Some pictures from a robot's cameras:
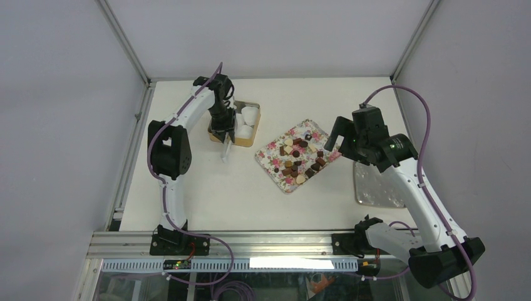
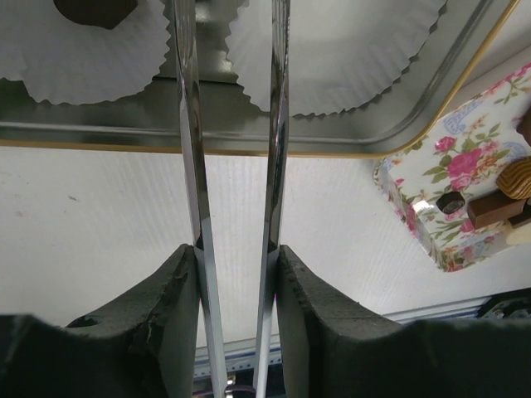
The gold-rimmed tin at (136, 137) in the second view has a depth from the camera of 4.9 inches.
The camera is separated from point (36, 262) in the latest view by 9.6 inches.
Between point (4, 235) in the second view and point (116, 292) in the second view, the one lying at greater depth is point (116, 292) in the second view.
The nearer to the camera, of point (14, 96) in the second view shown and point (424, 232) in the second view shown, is point (14, 96) in the second view shown.
